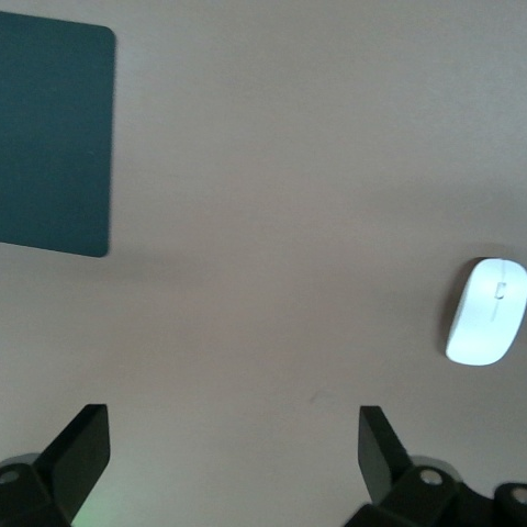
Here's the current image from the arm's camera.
[INFO] the mouse depth value: 396 mm
[INFO] the mouse measured width: 60 mm
[INFO] the mouse maximum length: 110 mm
